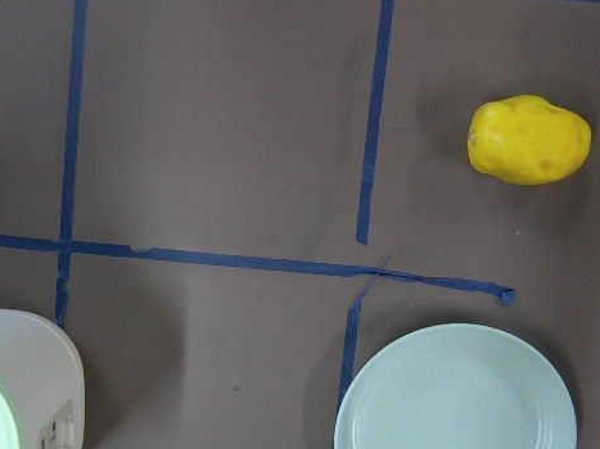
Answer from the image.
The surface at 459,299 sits 50 cm from the camera.
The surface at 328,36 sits 48 cm from the camera.
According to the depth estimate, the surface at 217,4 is 48 cm from the camera.
